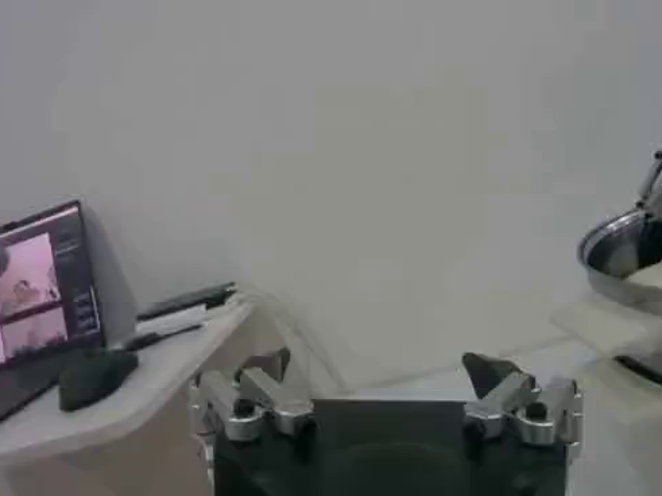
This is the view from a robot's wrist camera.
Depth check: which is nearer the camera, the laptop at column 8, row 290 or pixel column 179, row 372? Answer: pixel column 179, row 372
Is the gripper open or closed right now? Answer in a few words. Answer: Open, with its fingers apart.
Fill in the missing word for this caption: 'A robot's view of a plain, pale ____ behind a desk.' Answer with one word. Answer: Wall
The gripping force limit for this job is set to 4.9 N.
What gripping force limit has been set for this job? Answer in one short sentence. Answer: The gripping force limit is 4.9 N.
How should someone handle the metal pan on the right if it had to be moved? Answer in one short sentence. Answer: Grip it firmly and keep it level so that anything inside doesn't spill.
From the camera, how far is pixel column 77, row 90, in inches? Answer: 30.1 inches
